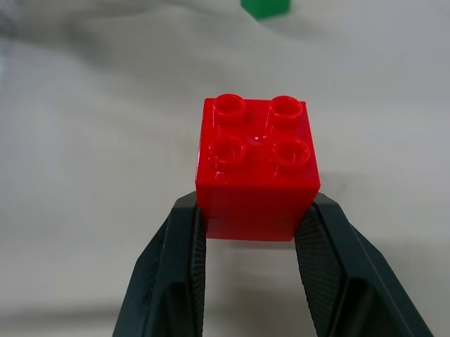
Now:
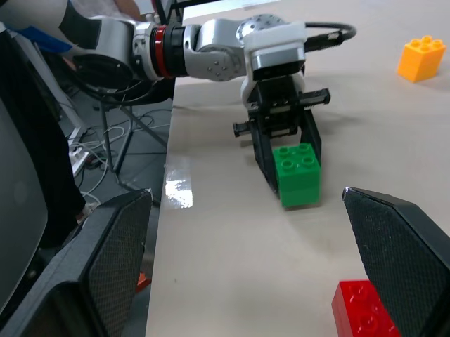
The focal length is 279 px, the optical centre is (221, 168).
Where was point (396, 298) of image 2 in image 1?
on the gripper
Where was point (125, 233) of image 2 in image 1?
on the gripper
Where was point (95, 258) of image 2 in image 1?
on the gripper
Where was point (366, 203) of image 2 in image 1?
on the gripper
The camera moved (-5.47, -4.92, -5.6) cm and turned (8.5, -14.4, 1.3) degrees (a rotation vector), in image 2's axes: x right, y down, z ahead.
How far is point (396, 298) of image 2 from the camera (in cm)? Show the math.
Match in image 1: it moves with the camera, so can't triangulate
Depth ≈ 7.2 cm
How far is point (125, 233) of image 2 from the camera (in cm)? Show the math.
Match in image 1: it moves with the camera, so can't triangulate
Depth ≈ 7.5 cm
